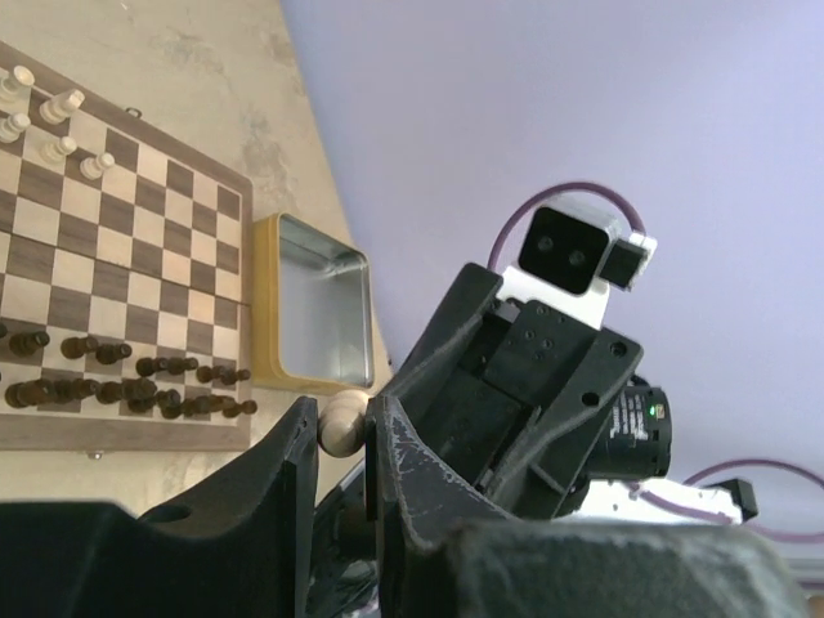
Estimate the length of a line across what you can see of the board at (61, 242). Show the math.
True size ≈ 28.5 cm
Opposite edges: (59, 448), (63, 77)
Apparent size = √((63 - 59)² + (448 - 77)²) = 371 px
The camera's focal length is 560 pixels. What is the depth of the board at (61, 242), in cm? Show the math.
Distance = focal length · true size / apparent size = 560 · 28.5 / 371 = 43.0 cm
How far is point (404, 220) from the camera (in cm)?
82.8
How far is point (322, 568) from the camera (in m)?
0.61
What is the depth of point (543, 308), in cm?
27.8
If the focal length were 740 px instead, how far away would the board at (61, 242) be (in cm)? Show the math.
Distance = focal length · true size / apparent size = 740 · 28.5 / 371 = 56.8 cm
